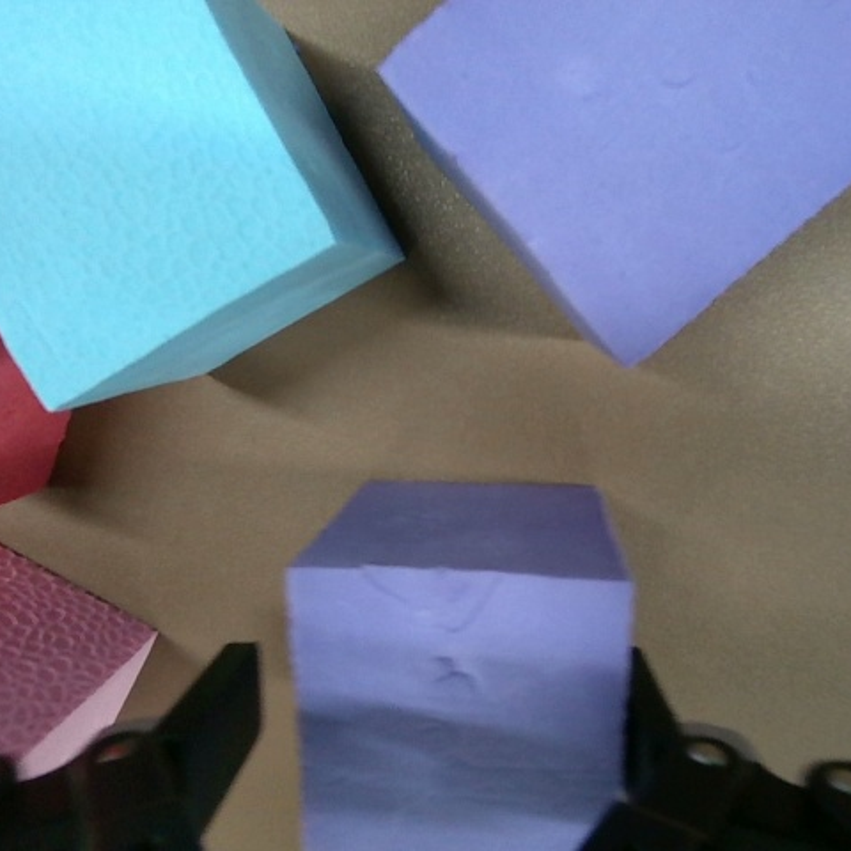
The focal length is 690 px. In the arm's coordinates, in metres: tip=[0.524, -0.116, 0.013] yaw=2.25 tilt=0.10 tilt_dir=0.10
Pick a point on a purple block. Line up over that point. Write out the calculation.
Purple block: pixel (456, 623)
Where the gripper would land: (432, 692)
Gap right in the image ≈ 0.010 m
Gap up in the image ≈ 0.037 m
Image right, in the arm's axes = (cos(yaw), sin(yaw)) = (cos(2.25), sin(2.25)) = (-0.628, 0.778)
Image up, in the arm's axes = (-sin(yaw), cos(yaw)) = (-0.778, -0.628)
Move = gap right × image right + gap up × image up = 0.010 × (-0.628, 0.778) + 0.037 × (-0.778, -0.628) = (-0.035, -0.015) m
Target = tip + move = (0.524, -0.116) + (-0.035, -0.015) = (0.489, -0.131) m
Length of the move = √((-0.035)² + (-0.015)²) = 0.038 m
Already lined up (within 0.02 m)? 0.038 ≥ 0.02, so no
